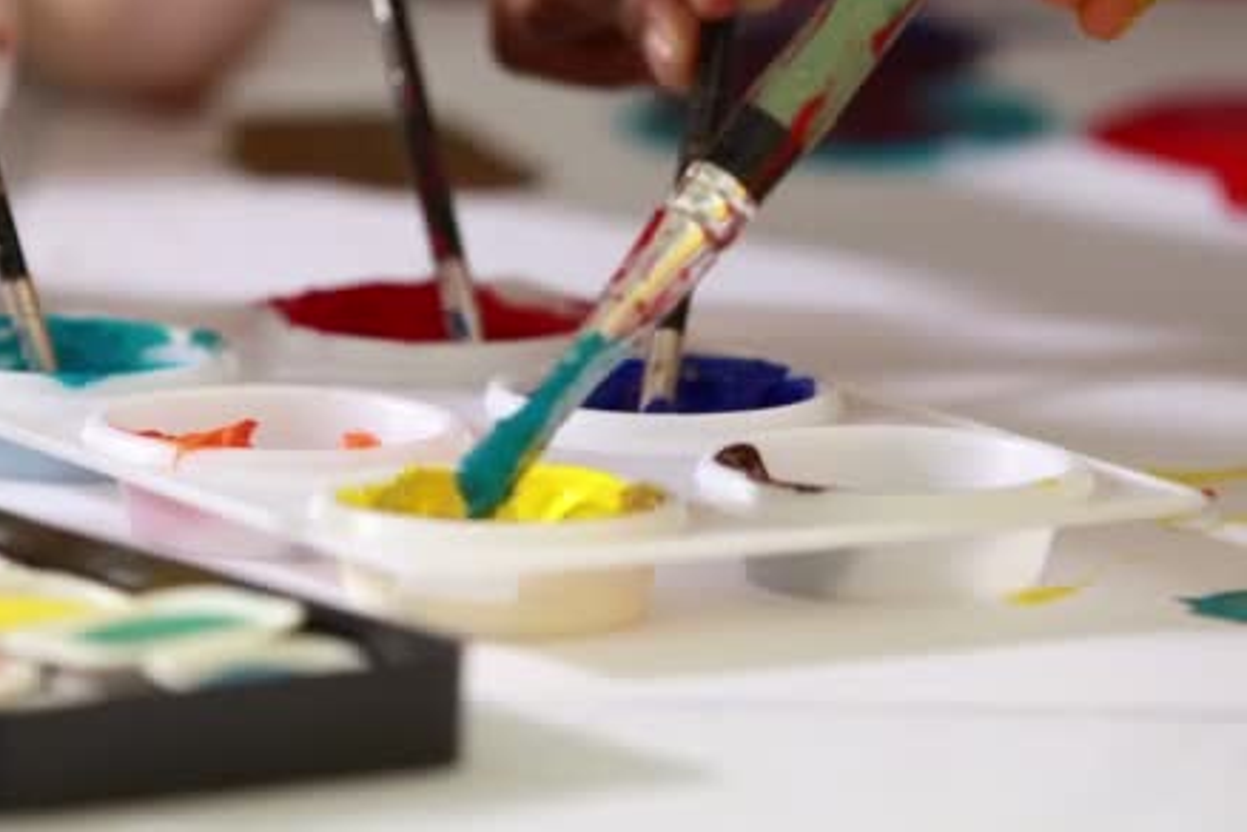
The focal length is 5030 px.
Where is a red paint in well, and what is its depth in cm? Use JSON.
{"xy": [422, 314], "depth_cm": 65.6}
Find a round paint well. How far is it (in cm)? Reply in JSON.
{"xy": [895, 505], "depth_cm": 53.6}
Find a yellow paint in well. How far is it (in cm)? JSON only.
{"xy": [525, 500], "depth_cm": 54.3}
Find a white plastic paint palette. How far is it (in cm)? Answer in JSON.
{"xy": [639, 551], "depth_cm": 52.0}
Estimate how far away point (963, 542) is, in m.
0.55
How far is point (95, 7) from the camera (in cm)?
87.6
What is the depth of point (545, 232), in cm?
78.0
